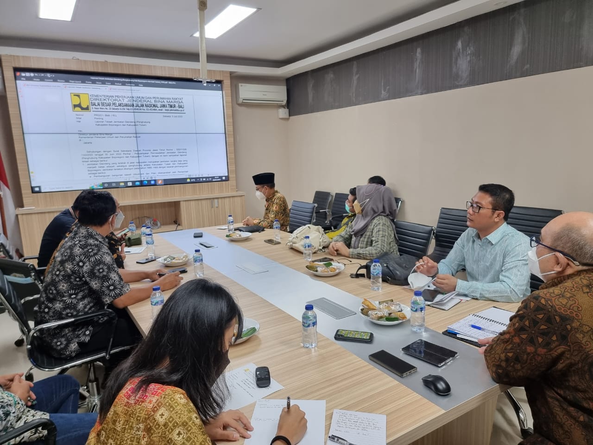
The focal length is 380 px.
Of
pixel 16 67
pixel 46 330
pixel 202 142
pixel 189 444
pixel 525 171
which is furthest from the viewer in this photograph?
pixel 202 142

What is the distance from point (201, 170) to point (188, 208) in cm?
58

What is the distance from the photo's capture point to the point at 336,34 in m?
4.67

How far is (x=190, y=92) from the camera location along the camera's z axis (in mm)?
5336

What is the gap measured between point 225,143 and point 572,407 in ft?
17.0

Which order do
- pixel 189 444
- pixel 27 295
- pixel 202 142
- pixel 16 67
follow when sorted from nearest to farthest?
pixel 189 444, pixel 27 295, pixel 16 67, pixel 202 142

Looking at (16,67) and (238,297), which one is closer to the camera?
(238,297)

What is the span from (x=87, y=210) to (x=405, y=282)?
1.83 meters

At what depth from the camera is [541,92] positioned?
3.14 meters

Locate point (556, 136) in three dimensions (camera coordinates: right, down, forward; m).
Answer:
(2.10, -0.70, 3.09)

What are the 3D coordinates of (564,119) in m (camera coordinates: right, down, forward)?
(2.12, -0.81, 3.02)

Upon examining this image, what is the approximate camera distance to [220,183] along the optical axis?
5.67m

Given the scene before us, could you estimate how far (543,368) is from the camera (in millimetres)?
1177

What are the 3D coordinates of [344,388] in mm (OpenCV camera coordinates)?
(160, 547, 1260)

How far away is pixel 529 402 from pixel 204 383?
3.70ft

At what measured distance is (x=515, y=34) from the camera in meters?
3.27

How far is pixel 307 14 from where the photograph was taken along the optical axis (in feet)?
12.8

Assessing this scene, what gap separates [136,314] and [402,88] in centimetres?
375

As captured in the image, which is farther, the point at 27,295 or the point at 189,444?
the point at 27,295

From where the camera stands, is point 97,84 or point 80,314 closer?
point 80,314

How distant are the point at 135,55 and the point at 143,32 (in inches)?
31.7

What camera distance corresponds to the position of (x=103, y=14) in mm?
3697

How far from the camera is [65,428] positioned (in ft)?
4.79
